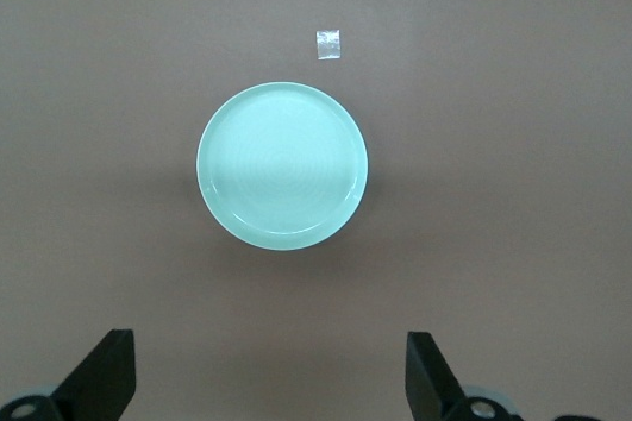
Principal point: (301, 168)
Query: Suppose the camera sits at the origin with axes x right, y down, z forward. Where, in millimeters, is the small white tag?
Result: (28, -138, 492)
